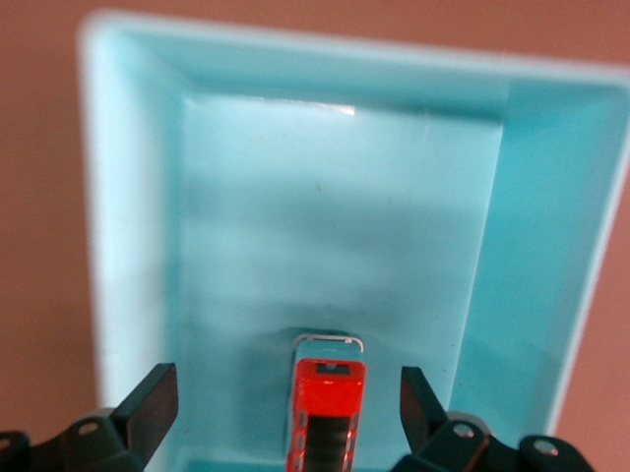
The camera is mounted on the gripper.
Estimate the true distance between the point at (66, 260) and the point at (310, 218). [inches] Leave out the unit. 7.1
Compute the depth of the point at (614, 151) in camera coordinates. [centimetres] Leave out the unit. 18.7
